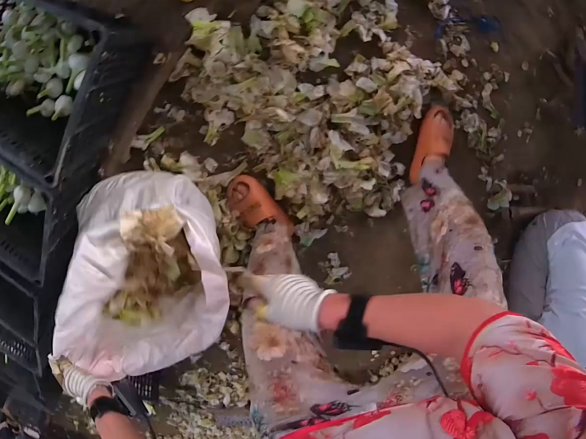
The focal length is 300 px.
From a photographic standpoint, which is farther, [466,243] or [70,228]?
[70,228]

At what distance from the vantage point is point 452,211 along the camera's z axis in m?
0.61

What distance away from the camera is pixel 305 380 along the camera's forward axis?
43.7cm

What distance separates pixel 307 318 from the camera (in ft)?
1.19

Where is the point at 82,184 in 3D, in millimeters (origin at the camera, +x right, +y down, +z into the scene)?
(-487, -83, 571)

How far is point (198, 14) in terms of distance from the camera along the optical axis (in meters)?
0.48

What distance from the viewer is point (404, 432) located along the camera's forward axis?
0.585 feet

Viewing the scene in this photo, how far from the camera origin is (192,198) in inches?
24.85

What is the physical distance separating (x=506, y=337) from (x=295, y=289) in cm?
26.2

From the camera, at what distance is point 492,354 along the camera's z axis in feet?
0.65

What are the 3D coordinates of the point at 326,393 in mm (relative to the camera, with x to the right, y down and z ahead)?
(56, 280, 424)

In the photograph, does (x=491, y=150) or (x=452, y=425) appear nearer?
(x=452, y=425)

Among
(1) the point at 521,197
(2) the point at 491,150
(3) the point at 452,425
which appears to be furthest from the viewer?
(1) the point at 521,197

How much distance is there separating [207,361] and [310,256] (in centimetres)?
73.7

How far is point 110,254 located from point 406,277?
3.356 ft

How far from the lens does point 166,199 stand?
0.60 meters

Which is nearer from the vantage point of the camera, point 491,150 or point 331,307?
point 331,307

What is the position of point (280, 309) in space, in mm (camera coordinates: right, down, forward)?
(-16, 117, 380)

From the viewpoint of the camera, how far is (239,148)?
753mm

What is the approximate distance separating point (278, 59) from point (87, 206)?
563mm

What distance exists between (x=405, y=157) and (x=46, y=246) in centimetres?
94.3

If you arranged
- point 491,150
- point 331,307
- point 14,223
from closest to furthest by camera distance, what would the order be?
point 331,307 < point 14,223 < point 491,150

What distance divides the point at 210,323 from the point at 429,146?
0.71 m
